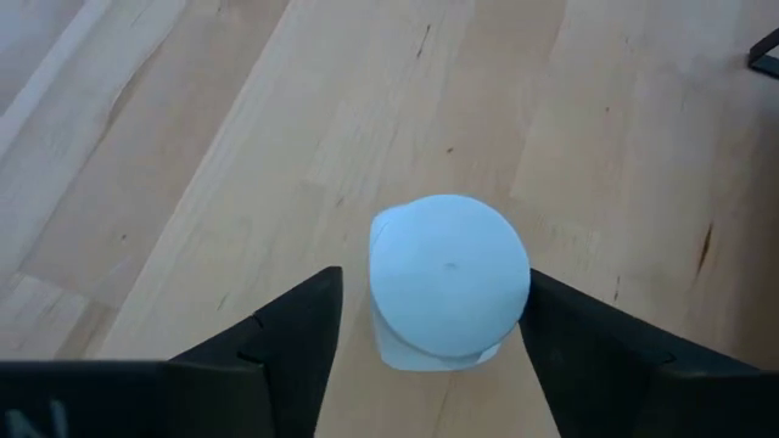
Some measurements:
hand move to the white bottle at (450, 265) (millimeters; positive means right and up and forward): [3, 15, -15]
